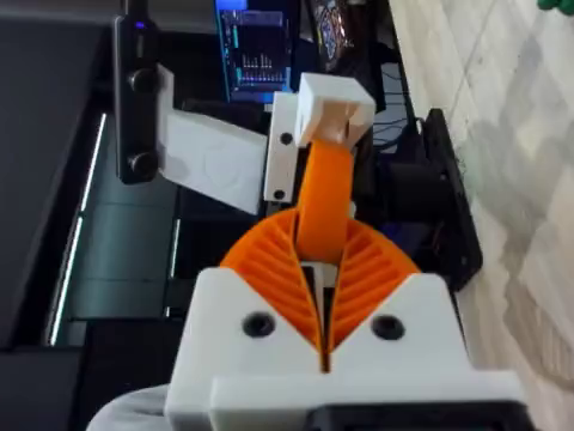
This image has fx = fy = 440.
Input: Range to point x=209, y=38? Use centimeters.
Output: approximately 227.0 cm
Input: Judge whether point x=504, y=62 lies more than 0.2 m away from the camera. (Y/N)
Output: Y
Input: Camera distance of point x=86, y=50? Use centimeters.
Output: approximately 233.8 cm
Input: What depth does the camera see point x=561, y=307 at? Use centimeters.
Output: approximately 27.7 cm
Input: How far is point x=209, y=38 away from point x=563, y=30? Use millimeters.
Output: approximately 2217 mm
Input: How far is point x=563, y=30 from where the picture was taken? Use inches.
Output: approximately 10.9 in
